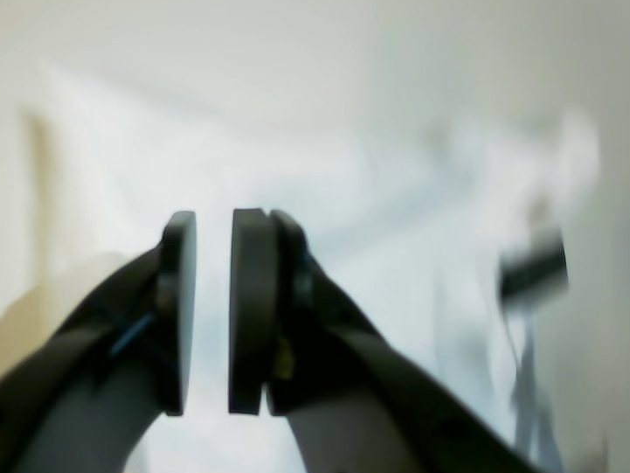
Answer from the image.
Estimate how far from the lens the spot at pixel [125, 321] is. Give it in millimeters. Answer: It's about 79 mm away.
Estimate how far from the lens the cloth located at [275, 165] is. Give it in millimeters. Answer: It's about 232 mm away.
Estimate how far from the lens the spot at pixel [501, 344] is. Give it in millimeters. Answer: It's about 287 mm away.
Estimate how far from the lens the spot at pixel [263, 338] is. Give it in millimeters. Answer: It's about 93 mm away.
